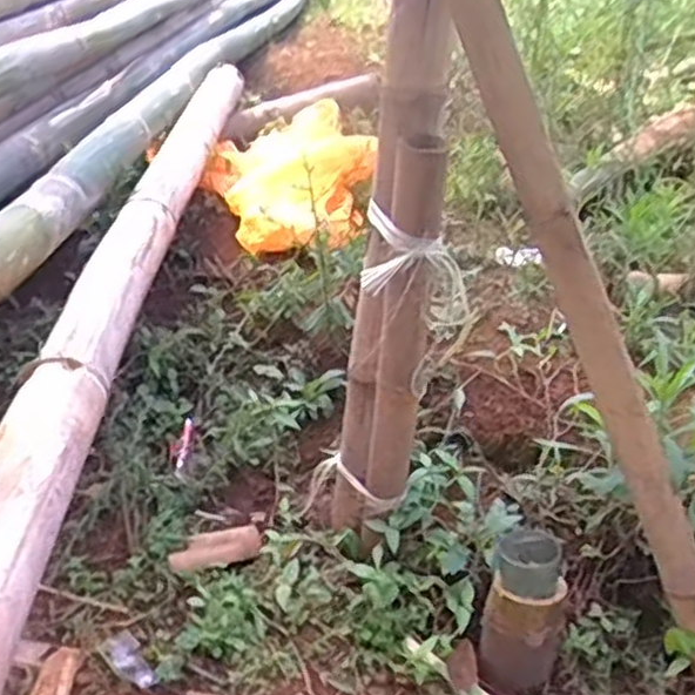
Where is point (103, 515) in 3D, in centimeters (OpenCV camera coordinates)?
(-33.4, 23.1, 116.8)

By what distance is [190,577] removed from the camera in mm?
1100

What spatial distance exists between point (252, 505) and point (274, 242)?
0.551 metres

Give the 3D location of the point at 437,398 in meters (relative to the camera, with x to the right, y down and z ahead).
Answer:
(0.138, 0.079, 1.306)

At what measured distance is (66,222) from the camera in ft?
4.143

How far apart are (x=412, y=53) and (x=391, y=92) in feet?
0.137

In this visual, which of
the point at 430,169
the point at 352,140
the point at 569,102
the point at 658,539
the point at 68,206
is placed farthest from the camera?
the point at 569,102

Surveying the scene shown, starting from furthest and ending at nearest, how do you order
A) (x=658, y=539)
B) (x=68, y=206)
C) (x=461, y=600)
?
(x=68, y=206) > (x=461, y=600) > (x=658, y=539)

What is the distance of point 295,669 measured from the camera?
1001mm

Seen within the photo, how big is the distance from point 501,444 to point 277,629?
17.06 inches

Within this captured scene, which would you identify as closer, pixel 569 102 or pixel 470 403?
pixel 470 403

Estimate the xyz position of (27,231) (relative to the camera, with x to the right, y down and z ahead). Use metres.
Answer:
(-0.428, -0.155, 1.153)

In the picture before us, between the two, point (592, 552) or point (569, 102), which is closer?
point (592, 552)

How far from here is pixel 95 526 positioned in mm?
1160

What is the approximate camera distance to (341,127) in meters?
1.932

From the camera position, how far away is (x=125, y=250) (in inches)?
49.96

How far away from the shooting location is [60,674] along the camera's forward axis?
964 millimetres

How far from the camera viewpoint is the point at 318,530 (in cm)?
119.5

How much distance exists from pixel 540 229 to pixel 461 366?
49.0cm

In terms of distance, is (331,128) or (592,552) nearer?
(592,552)

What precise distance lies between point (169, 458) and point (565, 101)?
1.637m

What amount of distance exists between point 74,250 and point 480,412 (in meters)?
0.859

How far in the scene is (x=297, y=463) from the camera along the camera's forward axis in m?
1.319
